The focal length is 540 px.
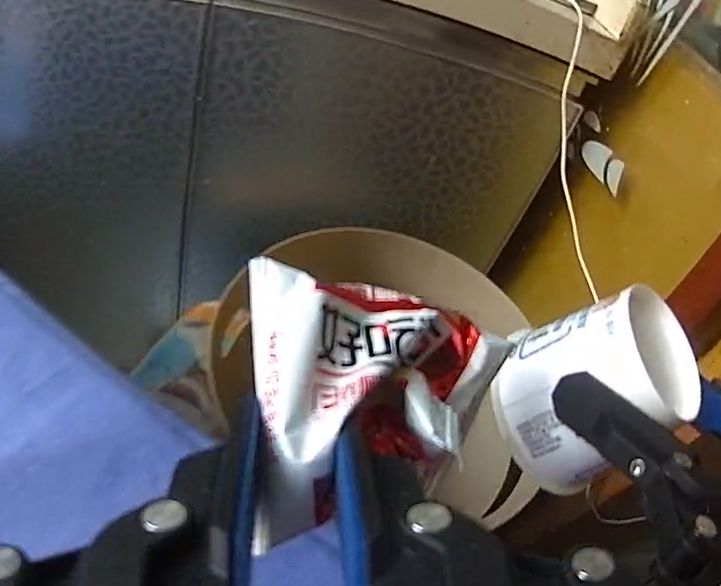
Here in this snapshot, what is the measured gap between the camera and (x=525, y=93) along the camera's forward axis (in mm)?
483

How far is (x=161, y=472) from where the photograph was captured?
178 millimetres

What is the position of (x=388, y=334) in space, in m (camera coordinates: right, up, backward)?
(0.007, -0.010, -0.128)

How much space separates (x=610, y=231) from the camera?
0.489m

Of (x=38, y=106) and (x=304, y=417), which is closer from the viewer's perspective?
(x=304, y=417)

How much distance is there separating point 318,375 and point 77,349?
0.441ft

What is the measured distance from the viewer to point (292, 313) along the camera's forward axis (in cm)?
11.9

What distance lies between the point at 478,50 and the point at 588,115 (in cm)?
15.9

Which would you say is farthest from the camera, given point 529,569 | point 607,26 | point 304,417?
point 607,26

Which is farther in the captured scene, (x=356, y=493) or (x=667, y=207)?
(x=667, y=207)

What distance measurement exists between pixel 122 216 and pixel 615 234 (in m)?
0.534

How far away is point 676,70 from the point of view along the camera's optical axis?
0.399 metres

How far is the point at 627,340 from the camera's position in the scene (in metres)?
0.155

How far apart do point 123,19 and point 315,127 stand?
21.4 cm

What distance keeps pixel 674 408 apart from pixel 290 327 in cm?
14.0

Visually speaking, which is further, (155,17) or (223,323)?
(155,17)

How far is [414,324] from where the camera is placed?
0.132 metres

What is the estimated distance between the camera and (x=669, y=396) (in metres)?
0.168

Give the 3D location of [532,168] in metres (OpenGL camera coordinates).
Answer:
(0.186, 0.131, -0.548)

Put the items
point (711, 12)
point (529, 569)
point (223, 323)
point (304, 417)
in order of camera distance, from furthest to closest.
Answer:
1. point (711, 12)
2. point (223, 323)
3. point (304, 417)
4. point (529, 569)

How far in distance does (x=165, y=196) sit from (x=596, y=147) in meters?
0.468

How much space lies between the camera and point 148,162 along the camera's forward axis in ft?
1.738

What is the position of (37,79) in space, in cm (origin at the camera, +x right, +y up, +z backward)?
(-31.9, 21.8, -44.2)
